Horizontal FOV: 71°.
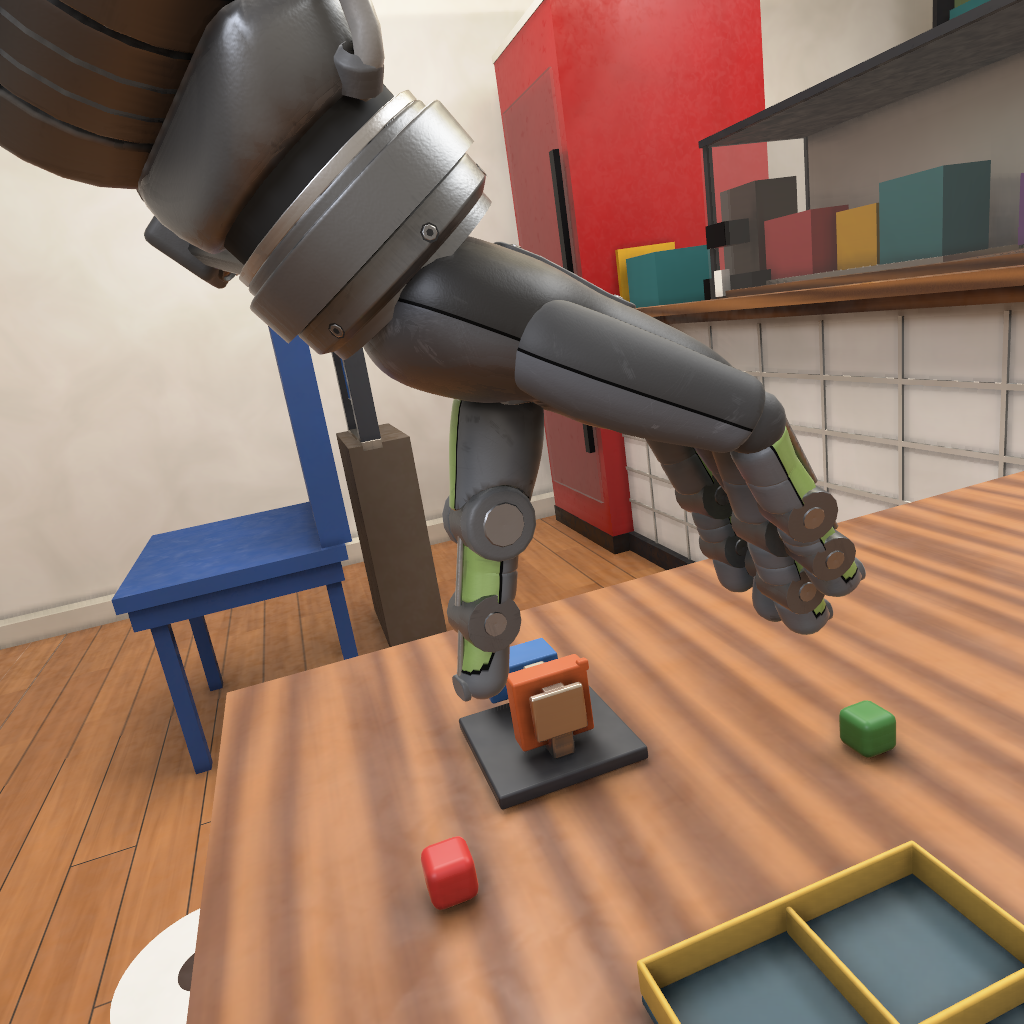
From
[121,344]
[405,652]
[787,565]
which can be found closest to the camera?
[787,565]

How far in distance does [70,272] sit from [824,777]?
341.6 centimetres

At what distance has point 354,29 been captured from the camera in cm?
13.8

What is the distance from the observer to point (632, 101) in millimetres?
2661

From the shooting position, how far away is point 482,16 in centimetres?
322.9

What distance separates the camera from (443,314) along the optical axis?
0.153 meters

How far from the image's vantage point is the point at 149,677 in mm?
2552

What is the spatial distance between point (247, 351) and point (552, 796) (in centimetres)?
315.5

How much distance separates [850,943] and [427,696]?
0.357 metres

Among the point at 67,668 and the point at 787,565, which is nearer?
the point at 787,565

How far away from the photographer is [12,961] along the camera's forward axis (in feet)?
4.530

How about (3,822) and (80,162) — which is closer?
(80,162)

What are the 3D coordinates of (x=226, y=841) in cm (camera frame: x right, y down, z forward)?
(-18.2, 21.0, 45.5)

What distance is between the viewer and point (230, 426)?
10.693 feet

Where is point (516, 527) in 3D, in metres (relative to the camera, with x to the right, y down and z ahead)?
(0.001, 0.005, 0.213)

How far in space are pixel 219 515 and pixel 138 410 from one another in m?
0.572

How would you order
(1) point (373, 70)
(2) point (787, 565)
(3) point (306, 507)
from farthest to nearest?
(3) point (306, 507)
(2) point (787, 565)
(1) point (373, 70)

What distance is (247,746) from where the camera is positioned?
1.839ft

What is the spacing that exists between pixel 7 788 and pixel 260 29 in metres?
2.452

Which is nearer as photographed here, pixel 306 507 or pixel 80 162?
pixel 80 162

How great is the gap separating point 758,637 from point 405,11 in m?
3.481

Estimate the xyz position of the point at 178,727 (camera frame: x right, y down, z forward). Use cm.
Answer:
(-101.5, 65.6, 216.9)

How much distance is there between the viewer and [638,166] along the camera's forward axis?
272.1 centimetres
